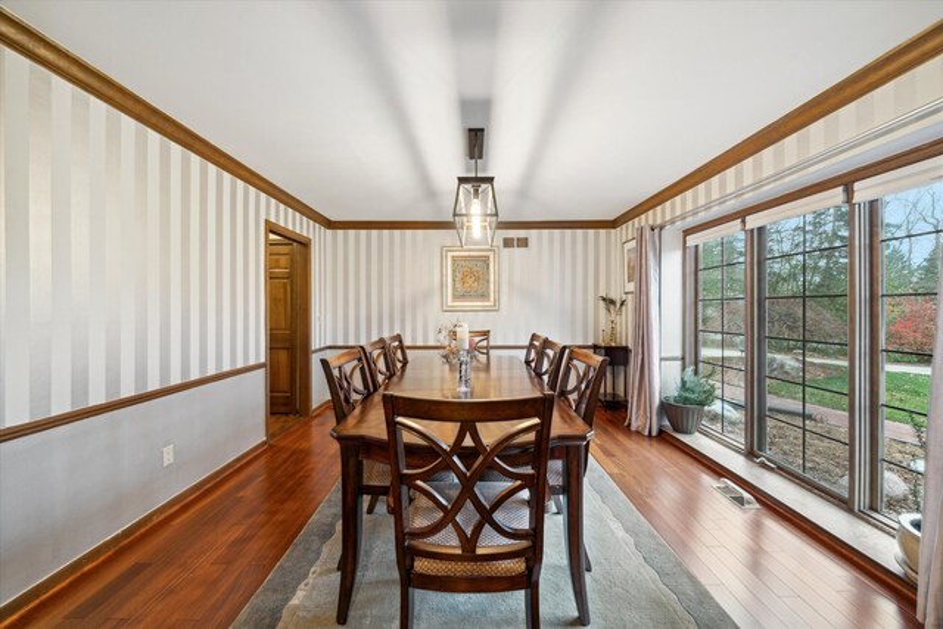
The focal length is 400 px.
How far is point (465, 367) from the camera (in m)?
2.393
